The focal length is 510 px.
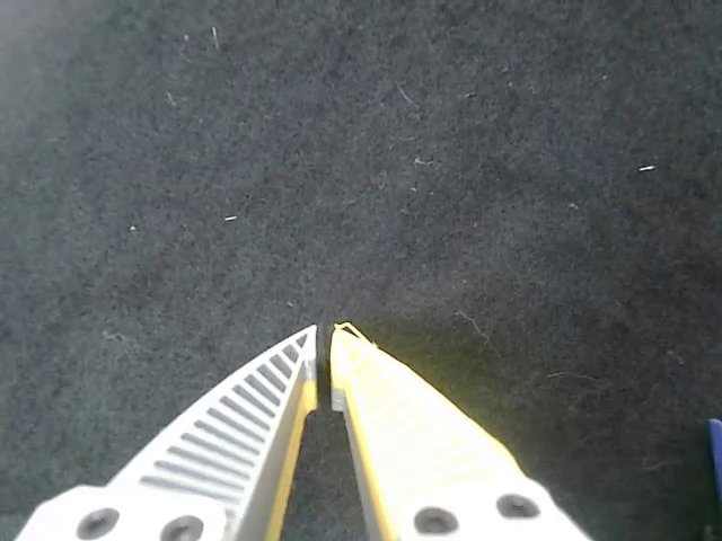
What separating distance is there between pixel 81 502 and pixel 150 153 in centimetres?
9.5

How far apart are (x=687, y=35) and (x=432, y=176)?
8.1cm

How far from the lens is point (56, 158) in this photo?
14.2 cm

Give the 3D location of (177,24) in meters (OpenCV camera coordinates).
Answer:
(-0.047, -0.066, 0.141)

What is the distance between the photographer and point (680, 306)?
5.60 inches

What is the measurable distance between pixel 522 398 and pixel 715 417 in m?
0.05

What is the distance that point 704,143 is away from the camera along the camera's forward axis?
14.2cm

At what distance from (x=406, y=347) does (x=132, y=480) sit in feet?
0.26

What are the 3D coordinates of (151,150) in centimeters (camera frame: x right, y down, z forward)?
(-5.4, -3.1, 14.2)

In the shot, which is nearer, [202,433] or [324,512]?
[202,433]

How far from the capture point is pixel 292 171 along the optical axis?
0.14 m

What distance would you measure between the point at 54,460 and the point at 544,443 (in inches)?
5.34

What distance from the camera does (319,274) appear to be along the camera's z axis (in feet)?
0.47

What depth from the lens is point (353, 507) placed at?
0.14 metres

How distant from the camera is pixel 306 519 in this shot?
0.14 meters

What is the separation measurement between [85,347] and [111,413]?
0.02m

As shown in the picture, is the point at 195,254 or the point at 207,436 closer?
the point at 207,436

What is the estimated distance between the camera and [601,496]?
0.14 metres

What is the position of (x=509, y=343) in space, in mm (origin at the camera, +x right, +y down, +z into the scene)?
(44, 22, 142)

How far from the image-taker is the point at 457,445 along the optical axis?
8.6cm

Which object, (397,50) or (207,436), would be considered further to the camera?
(397,50)
